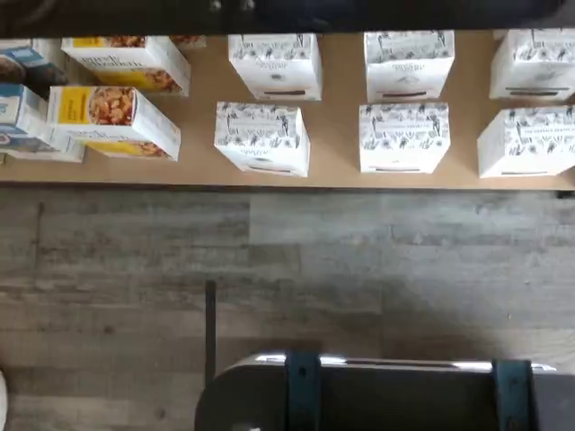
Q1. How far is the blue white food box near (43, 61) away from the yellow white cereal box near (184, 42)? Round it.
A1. 25 centimeters

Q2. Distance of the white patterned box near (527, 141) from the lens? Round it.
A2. 73 centimeters

